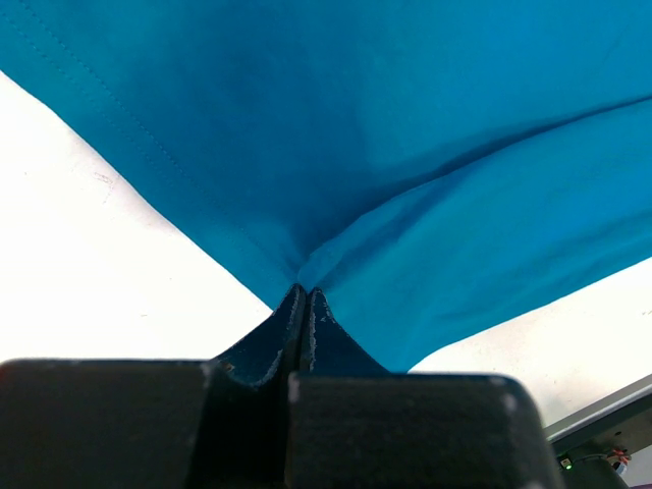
Next, the distance between the surface at (34, 380) and the surface at (277, 152). Measure in millimeters. Leave out the unit.
140

Next, the distance between the surface at (171, 174) and the surface at (522, 315). Measure in millimeters. Leave out the unit.
220

Next, the distance between the surface at (158, 15) and the surface at (56, 308). Measure in millimeters. Leave out the unit.
136

Compare the depth of the surface at (48, 338) and the surface at (34, 380). Which is farther?
surface at (48, 338)

So how far away from us is the surface at (522, 315) in this picture? Measure in millimeters. Leave out the unit.
251

Determine whether the surface at (158, 15) or the surface at (56, 308) is closer to the camera.
surface at (158, 15)

From the camera, how far is the surface at (171, 174)? Measure in millimeters. Leave out the unit.
159

